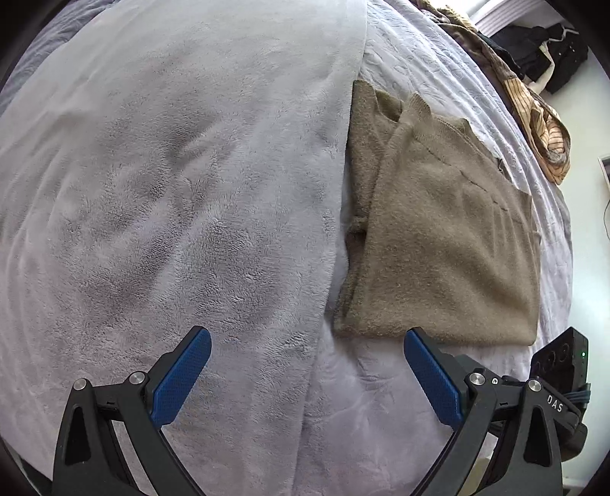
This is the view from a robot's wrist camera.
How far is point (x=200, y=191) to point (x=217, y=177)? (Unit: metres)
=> 0.016
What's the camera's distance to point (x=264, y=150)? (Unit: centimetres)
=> 16.8
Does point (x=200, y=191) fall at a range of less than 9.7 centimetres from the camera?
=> nope
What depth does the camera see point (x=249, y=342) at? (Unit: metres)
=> 0.153
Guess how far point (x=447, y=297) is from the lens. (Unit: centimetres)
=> 20.8
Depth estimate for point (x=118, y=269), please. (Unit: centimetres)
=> 12.9
